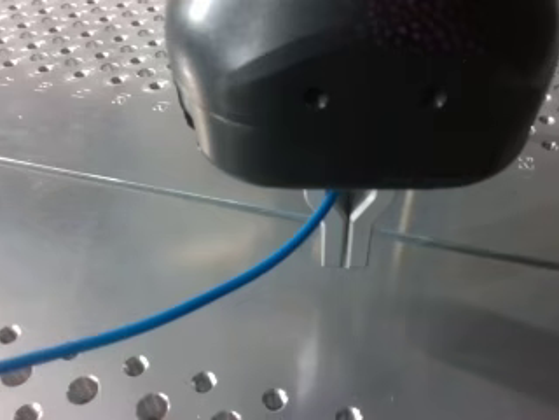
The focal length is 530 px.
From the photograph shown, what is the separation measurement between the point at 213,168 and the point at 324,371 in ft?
0.326

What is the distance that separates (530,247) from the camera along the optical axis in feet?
0.586

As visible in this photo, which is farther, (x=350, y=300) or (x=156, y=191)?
(x=156, y=191)

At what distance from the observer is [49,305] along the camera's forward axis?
0.540 ft

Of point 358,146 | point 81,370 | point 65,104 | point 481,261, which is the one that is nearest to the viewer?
point 358,146

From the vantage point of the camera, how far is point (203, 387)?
143 mm

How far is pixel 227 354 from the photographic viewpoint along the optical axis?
150 millimetres

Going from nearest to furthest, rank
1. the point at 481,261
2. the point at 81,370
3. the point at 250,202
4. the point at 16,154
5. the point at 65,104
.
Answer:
the point at 81,370 < the point at 481,261 < the point at 250,202 < the point at 16,154 < the point at 65,104

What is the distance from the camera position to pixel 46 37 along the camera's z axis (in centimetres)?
29.9

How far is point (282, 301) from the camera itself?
164mm

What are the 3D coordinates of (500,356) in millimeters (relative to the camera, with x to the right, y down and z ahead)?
(63, 42, 148)

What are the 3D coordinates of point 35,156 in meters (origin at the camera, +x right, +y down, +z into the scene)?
(-0.098, -0.021, 0.221)

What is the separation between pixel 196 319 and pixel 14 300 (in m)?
0.057

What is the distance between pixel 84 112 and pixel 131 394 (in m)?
0.145

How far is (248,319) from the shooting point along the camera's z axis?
0.522 feet

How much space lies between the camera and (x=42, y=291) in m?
0.169

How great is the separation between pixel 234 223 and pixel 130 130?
7.5cm

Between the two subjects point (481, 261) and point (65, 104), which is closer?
point (481, 261)

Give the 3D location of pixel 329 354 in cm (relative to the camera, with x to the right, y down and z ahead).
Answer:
(1.4, 4.1, 14.9)

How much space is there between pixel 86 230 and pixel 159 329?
0.053 m

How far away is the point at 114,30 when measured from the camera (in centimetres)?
30.5

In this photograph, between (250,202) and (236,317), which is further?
(250,202)

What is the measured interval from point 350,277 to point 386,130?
96 millimetres
